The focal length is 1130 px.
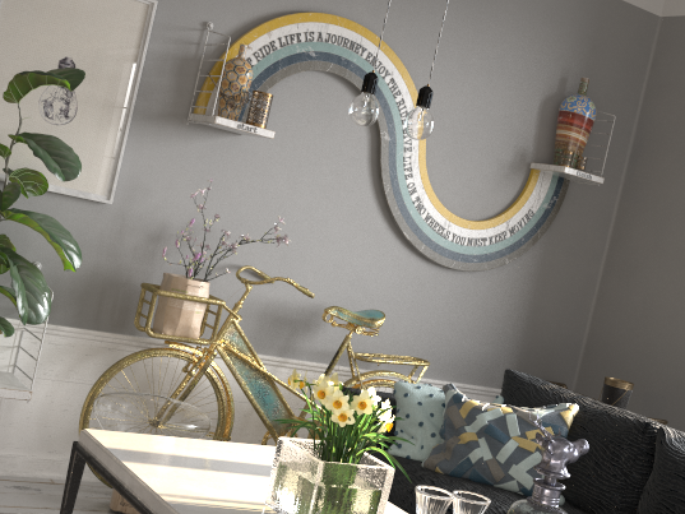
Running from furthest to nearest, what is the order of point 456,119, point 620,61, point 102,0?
1. point 620,61
2. point 456,119
3. point 102,0

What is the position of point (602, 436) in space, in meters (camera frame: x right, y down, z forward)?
(0.94, 0.65, 4.00)

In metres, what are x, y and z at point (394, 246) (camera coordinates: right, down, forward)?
(0.24, -0.05, 5.12)

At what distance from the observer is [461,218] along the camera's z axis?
523 cm

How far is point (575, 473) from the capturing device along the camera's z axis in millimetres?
4033

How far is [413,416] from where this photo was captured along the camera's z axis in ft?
14.2

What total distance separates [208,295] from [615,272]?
2.26 m

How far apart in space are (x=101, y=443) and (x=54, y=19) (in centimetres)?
185

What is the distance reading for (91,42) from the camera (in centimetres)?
432

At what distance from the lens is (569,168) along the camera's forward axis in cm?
521

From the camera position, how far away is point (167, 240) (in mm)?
4599

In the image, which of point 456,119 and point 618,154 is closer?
point 456,119

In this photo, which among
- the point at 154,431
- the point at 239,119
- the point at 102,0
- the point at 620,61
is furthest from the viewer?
the point at 620,61

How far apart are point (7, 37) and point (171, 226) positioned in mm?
945

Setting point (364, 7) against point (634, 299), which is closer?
point (364, 7)

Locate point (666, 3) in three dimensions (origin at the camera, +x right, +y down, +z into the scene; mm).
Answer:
(1662, -1304, 5691)

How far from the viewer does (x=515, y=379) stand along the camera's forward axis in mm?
4536

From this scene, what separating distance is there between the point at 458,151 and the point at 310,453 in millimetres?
2656

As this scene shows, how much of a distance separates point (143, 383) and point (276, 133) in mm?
1161

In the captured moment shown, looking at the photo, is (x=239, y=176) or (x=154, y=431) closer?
(x=154, y=431)

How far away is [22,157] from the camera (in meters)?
4.26

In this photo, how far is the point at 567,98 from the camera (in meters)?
5.37

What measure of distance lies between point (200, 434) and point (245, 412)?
2.43 ft
